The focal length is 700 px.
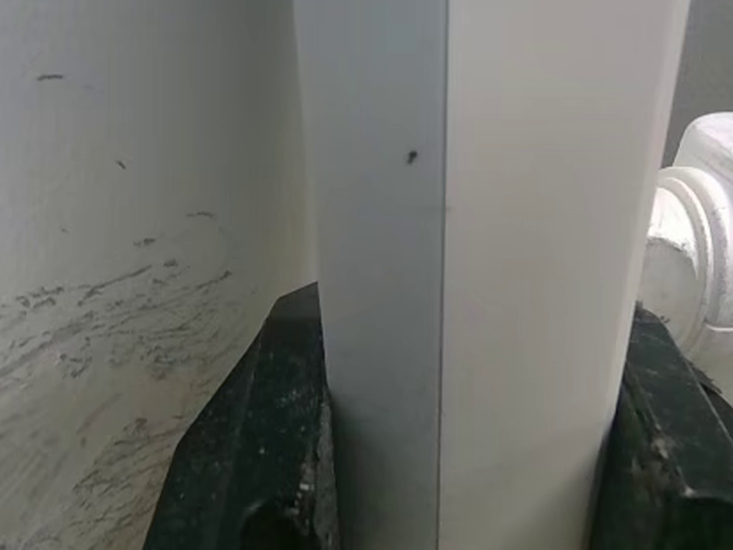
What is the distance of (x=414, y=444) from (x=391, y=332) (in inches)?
0.45

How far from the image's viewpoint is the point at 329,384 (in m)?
0.068

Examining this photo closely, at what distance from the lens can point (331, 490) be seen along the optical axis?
6.8 cm

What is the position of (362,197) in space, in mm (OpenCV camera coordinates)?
(0, -7, 58)

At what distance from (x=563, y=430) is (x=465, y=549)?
0.016 m

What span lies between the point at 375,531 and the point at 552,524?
1.8cm

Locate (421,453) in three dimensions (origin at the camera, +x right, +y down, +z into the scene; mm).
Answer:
(5, 16, 65)

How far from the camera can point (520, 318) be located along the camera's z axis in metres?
0.060

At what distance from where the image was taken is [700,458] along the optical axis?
6.0 centimetres

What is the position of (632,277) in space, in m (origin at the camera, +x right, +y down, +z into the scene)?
(0.023, 0.000, 0.060)

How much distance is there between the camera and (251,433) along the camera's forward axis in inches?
2.58

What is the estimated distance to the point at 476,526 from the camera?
6.9cm

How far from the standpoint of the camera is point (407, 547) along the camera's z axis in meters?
0.072

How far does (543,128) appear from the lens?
0.054m

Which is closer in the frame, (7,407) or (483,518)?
(483,518)

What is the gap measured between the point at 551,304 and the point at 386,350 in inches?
0.59

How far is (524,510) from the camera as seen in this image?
0.225 ft

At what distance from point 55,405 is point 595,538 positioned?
0.076 metres

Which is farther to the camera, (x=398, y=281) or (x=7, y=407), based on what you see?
(x=7, y=407)
